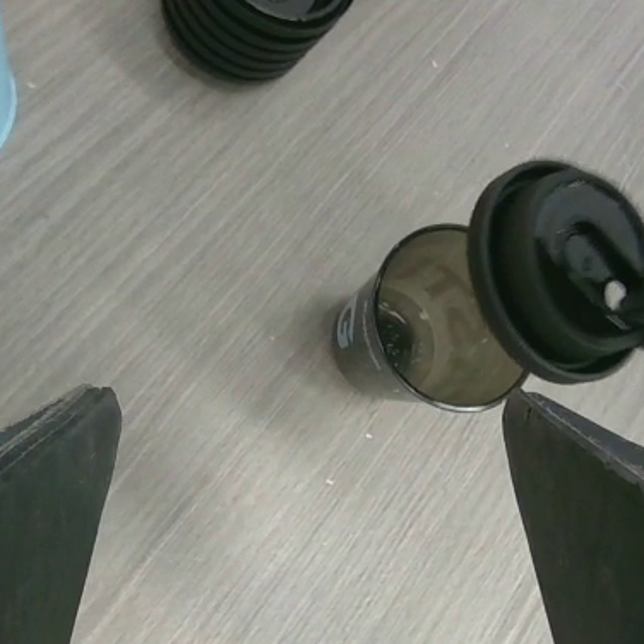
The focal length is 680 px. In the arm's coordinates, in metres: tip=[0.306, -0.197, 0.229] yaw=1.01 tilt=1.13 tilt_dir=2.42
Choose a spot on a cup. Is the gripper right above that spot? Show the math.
Cup: at (413, 339)
Where the gripper would land: (182, 447)
Error right in the image ≈ 0.129 m
Error up in the image ≈ 0.062 m
Image right, in the arm's axes = (cos(yaw), sin(yaw)) = (cos(1.01), sin(1.01)) = (0.532, 0.847)
Image up, in the arm's axes = (-sin(yaw), cos(yaw)) = (-0.847, 0.532)
Move = error right × image right + error up × image up = 0.129 × (0.532, 0.847) + 0.062 × (-0.847, 0.532) = (0.016, 0.142) m
Target = tip + move = (0.306, -0.197) + (0.016, 0.142) = (0.322, -0.055) m
Length of the move = √(0.016² + 0.142²) = 0.143 m
Lined up (within 0.02 m)? 0.143 ≥ 0.02, so no
